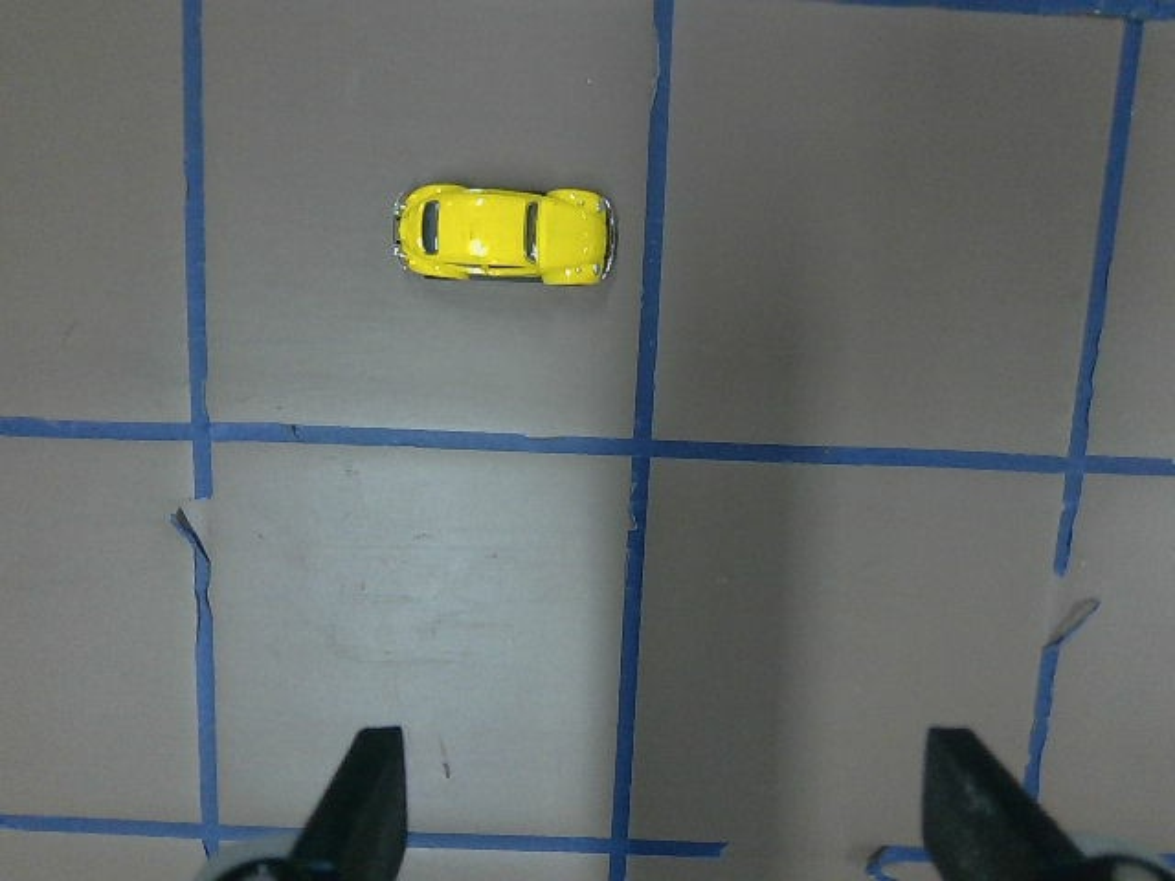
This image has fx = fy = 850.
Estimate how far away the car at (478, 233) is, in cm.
43.6
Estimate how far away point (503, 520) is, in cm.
47.6
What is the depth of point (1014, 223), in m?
0.45
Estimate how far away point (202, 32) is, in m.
0.43
